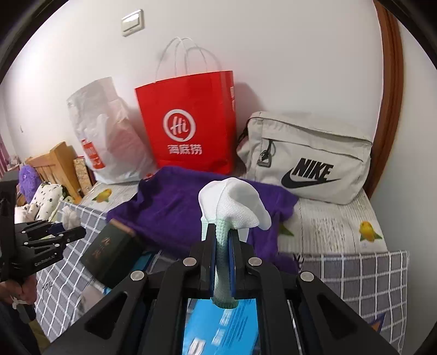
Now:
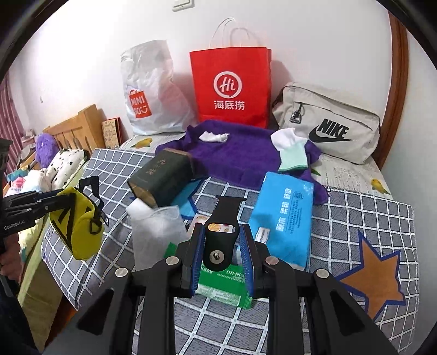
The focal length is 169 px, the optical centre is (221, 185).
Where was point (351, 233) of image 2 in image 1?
hidden
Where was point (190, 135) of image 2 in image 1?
[143, 193]
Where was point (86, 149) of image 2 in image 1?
[64, 185]
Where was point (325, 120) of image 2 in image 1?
[303, 160]
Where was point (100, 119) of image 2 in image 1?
[71, 156]
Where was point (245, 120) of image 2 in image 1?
[205, 165]
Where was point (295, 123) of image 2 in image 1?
[263, 167]
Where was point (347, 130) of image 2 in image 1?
[331, 168]
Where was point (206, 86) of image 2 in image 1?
[156, 128]
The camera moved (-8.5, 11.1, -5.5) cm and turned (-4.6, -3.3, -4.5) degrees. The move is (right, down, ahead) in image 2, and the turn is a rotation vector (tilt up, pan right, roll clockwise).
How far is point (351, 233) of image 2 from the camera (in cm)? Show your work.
Same point in image 1: hidden, so can't triangulate
Depth: about 23.3 cm
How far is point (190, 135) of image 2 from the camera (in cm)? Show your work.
Same point in image 1: (143, 193)
Lens distortion: too large to triangulate
Depth: about 45.0 cm
